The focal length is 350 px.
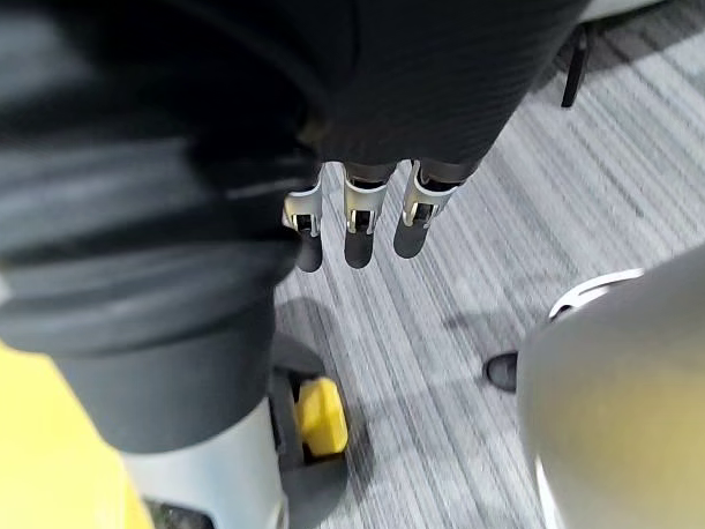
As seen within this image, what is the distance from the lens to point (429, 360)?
0.584 m

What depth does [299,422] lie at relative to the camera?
0.547 metres

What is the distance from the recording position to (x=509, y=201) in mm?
621

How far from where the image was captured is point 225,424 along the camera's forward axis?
0.059m

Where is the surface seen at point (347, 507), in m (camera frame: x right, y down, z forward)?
(-0.008, 0.400, 0.555)

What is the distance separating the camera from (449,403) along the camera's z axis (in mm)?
555

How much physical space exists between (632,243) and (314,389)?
544 mm

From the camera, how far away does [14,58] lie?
0.035m

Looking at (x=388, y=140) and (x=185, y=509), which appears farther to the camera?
(x=388, y=140)

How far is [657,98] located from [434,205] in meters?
0.691

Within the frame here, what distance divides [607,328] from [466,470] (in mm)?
482

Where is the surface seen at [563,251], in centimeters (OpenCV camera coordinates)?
(33.3, -2.0, 56.7)

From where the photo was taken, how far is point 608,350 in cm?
13.3

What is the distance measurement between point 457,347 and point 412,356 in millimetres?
76

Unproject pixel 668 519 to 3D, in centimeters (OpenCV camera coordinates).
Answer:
(9.6, 7.7, 10.2)

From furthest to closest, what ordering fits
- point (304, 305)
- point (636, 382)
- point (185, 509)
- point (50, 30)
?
point (304, 305) > point (636, 382) > point (185, 509) > point (50, 30)

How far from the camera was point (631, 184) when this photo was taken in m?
0.567

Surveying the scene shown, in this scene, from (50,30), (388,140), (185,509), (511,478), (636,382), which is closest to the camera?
(50,30)

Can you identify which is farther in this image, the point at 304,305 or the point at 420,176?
the point at 304,305

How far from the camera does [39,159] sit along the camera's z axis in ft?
0.131

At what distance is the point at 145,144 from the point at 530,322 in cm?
60.0

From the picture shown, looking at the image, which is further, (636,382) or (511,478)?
(511,478)

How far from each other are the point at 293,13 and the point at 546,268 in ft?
1.999
